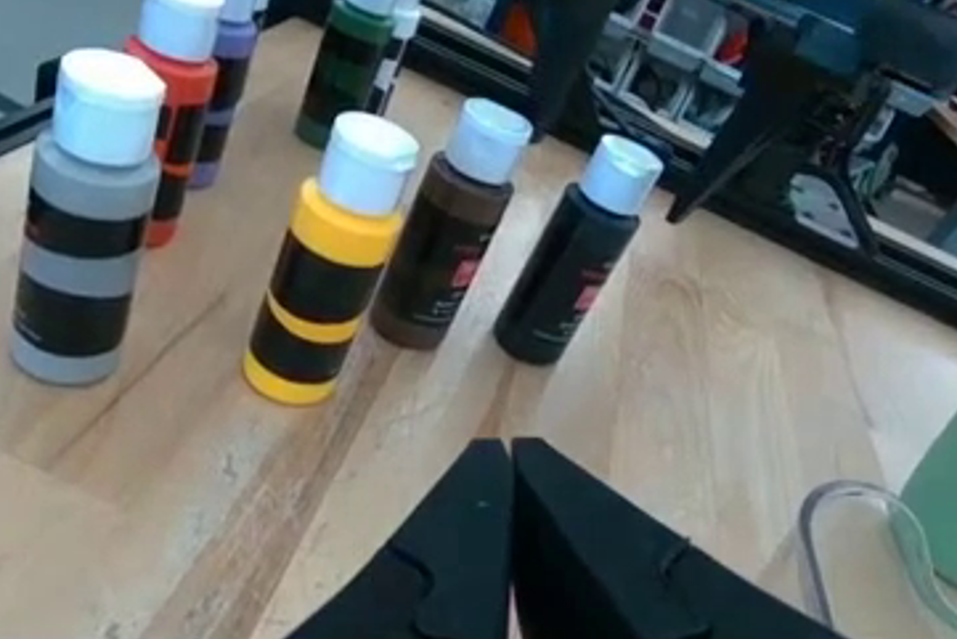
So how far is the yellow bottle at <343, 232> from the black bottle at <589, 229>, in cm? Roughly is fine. approximately 12 centimetres
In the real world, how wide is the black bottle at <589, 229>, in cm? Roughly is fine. approximately 3 centimetres
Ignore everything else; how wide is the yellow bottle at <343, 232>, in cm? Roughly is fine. approximately 3 centimetres
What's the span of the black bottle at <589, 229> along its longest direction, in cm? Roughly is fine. approximately 10 centimetres
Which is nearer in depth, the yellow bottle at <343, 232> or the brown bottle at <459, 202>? the yellow bottle
